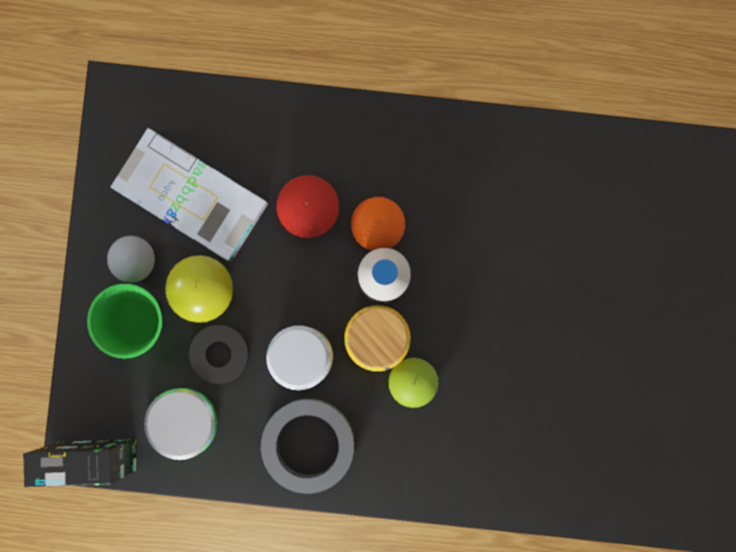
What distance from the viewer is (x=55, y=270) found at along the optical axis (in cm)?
259.5

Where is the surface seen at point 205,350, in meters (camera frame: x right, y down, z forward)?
(-0.198, 0.090, 1.824)

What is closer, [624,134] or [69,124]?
[624,134]

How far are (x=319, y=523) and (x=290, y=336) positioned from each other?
937mm

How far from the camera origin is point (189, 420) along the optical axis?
5.921 ft

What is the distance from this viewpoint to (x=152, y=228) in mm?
1850

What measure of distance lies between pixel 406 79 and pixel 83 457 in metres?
1.164

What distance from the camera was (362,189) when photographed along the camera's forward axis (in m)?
1.852

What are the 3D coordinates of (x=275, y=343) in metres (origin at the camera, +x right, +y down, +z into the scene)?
(-0.106, 0.077, 1.710)

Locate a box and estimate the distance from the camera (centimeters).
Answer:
(189, 195), 181.7 centimeters

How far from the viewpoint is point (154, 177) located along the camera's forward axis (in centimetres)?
181.8

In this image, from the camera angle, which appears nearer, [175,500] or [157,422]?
[157,422]

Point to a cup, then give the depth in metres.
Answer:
[124, 321], 1.841 metres

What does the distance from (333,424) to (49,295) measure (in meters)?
0.962

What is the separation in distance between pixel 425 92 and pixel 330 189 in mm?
850

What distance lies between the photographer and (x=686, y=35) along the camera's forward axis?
8.575ft

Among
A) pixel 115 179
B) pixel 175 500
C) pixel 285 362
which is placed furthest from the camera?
pixel 175 500

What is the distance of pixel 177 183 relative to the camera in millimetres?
1818

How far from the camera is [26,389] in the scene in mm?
2586
